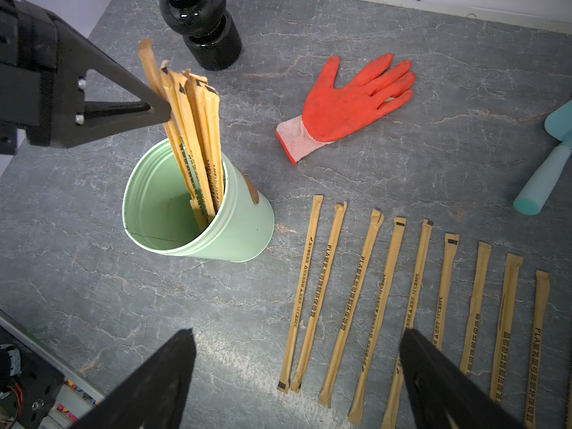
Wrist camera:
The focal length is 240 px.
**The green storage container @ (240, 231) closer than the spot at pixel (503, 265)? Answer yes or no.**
yes

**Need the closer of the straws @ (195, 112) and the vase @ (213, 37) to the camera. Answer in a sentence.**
The straws sit closer.

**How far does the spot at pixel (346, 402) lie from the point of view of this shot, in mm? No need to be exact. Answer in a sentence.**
It's about 291 mm away.

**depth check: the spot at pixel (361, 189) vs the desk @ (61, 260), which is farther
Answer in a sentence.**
The desk @ (61, 260) is the more distant one.

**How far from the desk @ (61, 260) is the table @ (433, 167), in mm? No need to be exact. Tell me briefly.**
Looks like 605 mm.

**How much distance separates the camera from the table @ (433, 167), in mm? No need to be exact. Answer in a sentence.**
It's roughly 327 mm from the lens.

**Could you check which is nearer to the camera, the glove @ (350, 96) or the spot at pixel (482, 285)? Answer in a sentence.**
That would be the spot at pixel (482, 285).

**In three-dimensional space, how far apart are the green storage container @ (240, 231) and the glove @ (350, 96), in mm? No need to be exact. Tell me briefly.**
Close to 264 mm.

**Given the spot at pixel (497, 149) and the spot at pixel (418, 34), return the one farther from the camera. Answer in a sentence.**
The spot at pixel (418, 34) is farther.

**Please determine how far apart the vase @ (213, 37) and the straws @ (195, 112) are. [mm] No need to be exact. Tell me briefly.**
Best guess: 300 mm.

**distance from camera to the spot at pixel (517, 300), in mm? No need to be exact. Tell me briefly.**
About 275 mm.

